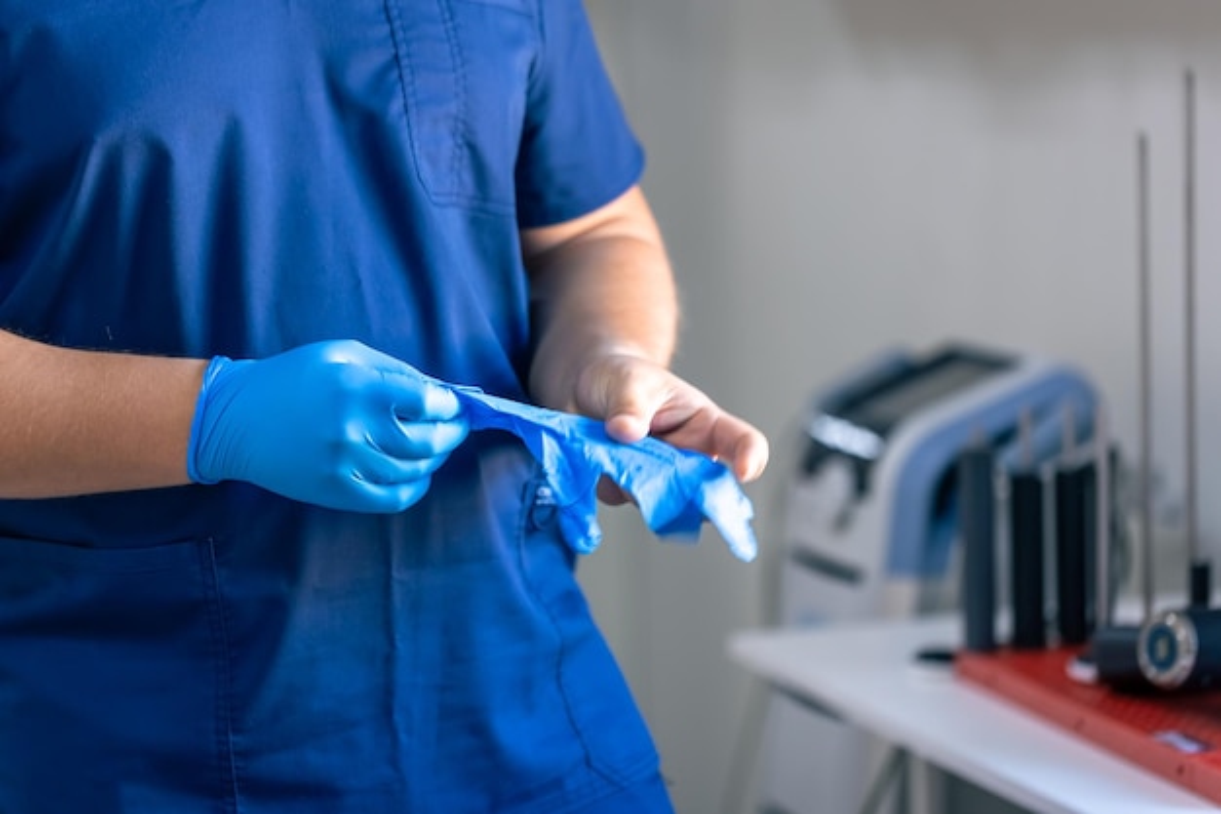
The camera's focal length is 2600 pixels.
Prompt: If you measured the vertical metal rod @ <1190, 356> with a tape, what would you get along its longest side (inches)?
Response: around 16.7 in

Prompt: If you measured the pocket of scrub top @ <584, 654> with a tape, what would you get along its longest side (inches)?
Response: around 7.8 in

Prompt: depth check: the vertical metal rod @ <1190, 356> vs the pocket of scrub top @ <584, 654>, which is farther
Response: the vertical metal rod

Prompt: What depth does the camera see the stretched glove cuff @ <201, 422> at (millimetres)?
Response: around 1476 mm

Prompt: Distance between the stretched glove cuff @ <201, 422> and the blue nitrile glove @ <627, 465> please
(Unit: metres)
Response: around 0.244 m

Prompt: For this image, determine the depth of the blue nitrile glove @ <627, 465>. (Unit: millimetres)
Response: around 1498 mm

